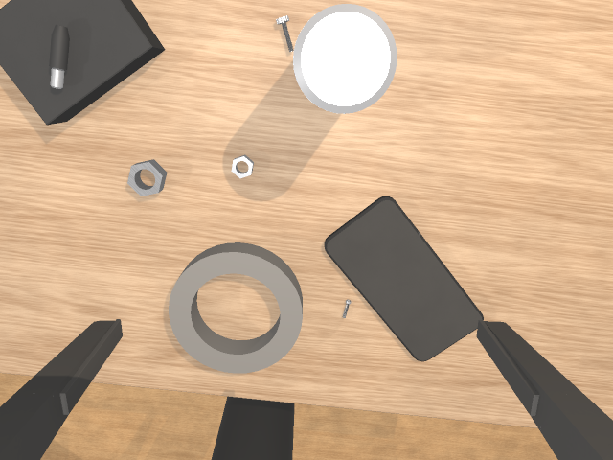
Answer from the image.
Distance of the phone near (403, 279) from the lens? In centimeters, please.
41.3
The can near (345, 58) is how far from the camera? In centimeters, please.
24.2
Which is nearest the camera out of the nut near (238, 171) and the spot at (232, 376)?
nut near (238, 171)
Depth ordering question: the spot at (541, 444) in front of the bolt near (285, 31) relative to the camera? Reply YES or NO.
NO
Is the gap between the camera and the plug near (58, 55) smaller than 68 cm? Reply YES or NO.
YES
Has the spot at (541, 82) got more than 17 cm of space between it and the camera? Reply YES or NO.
YES
